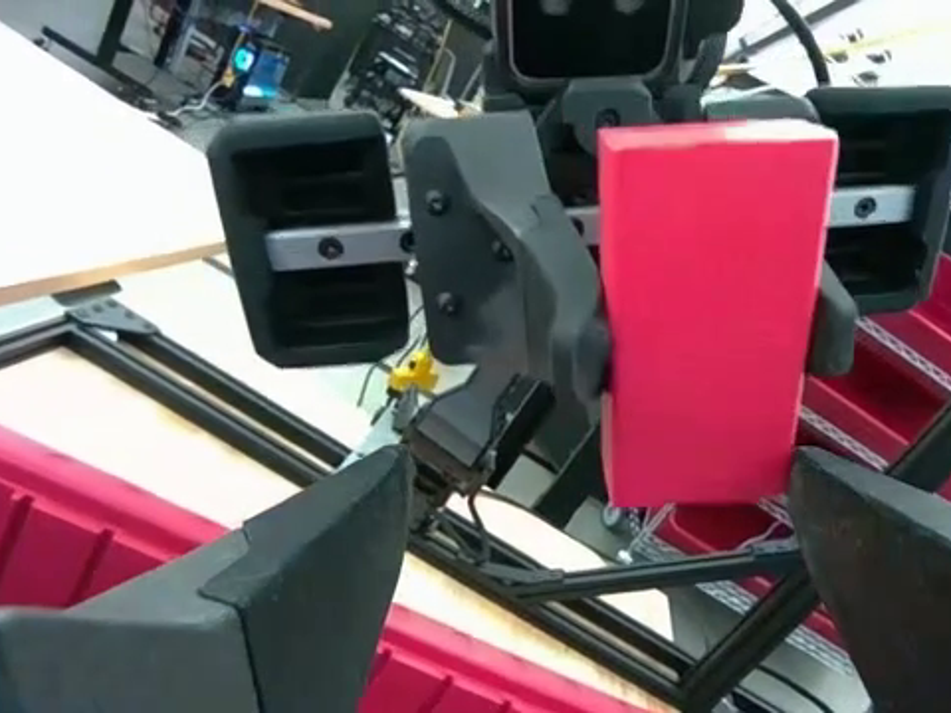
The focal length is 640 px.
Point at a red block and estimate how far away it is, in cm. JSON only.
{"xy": [716, 189], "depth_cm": 9.2}
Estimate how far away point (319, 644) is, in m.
0.073
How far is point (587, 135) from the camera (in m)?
0.167
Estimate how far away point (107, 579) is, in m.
0.265
